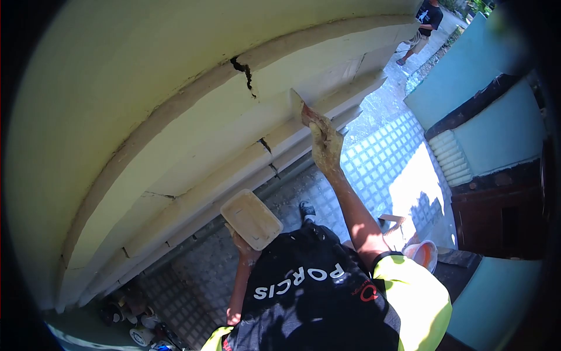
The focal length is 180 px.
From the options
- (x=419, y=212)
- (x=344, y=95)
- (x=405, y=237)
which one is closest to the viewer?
(x=344, y=95)

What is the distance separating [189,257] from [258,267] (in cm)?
127.4

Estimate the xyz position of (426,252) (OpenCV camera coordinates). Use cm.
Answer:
(101.8, 52.9, 85.4)

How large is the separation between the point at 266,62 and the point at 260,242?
46.6cm

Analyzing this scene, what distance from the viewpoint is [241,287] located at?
16.60 inches

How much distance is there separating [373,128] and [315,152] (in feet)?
5.25

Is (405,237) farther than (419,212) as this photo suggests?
No

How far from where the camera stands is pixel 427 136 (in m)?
1.55

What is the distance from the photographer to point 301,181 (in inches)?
61.45

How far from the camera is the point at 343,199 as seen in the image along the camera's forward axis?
0.40m

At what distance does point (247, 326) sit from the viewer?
216 mm

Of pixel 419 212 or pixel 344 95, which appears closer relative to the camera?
pixel 344 95

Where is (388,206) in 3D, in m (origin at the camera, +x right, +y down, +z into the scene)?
(1.045, 0.292, 1.494)

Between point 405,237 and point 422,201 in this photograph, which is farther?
point 422,201

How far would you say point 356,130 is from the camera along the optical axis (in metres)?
1.62

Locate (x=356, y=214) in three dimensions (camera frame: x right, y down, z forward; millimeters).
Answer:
(181, 89, 396)

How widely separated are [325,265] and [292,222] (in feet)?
3.69

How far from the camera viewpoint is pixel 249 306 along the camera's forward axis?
278 millimetres

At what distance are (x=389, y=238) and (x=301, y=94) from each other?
111.1cm

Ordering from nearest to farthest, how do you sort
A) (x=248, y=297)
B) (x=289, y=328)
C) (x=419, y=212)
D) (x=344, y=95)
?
(x=289, y=328) < (x=248, y=297) < (x=344, y=95) < (x=419, y=212)

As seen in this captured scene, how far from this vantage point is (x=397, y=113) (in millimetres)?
1625

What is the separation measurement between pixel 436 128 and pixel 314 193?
1.57 m

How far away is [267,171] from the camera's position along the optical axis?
0.75 metres
